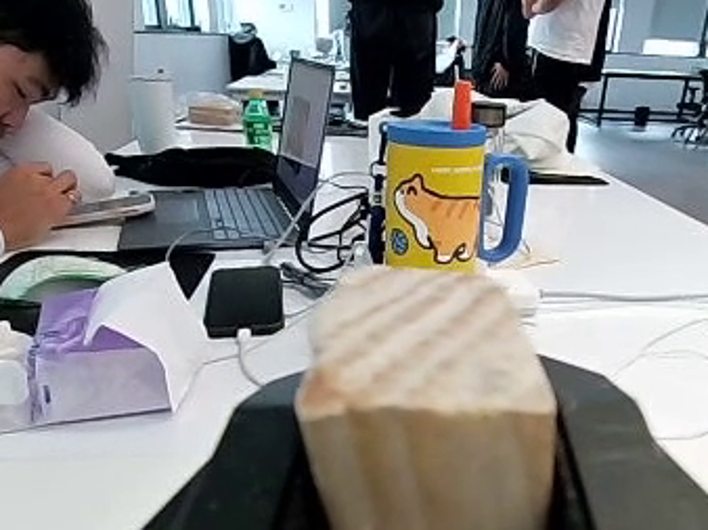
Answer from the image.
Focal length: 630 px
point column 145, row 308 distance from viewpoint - 517 millimetres
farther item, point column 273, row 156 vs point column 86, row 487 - Point column 273, row 156
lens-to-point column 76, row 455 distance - 451 millimetres
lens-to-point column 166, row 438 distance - 469 millimetres
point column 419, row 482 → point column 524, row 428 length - 12 millimetres
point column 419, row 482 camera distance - 62 millimetres
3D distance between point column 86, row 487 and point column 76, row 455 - 41 millimetres
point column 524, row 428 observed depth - 59 millimetres
